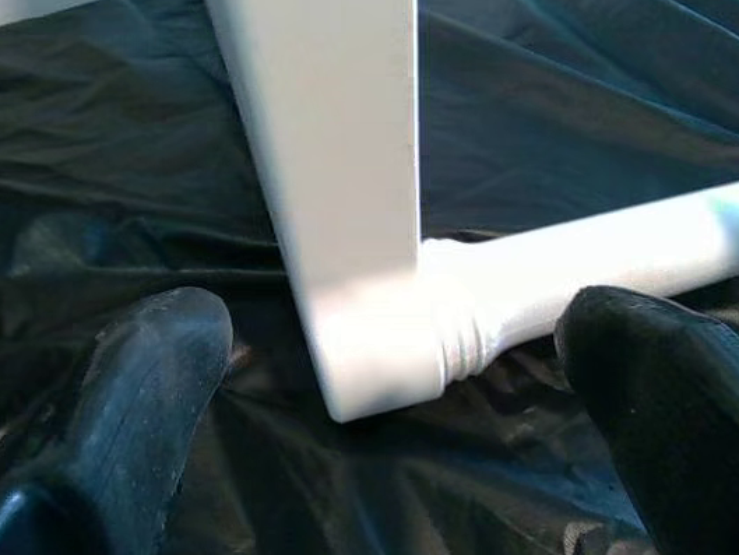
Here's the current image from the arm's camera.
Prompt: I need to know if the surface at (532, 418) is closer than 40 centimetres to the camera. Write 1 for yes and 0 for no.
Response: 1

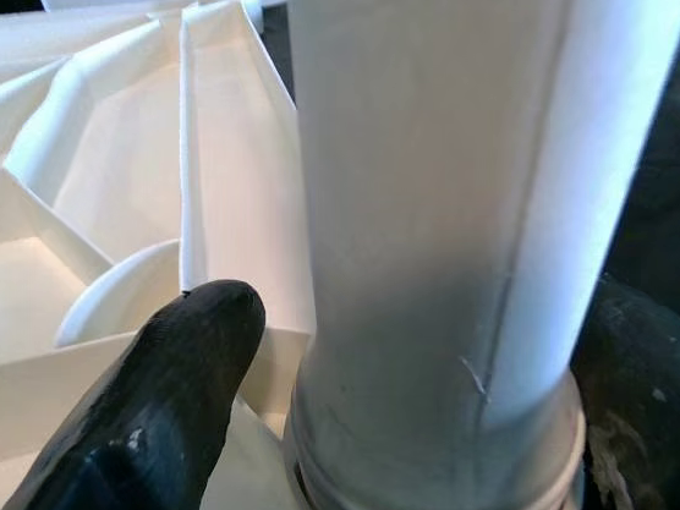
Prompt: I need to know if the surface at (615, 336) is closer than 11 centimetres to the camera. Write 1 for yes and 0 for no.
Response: 1

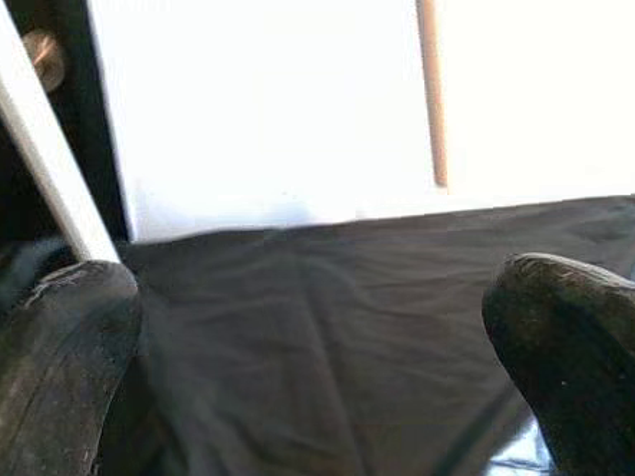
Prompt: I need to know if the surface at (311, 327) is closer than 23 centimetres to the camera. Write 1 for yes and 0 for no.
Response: 0

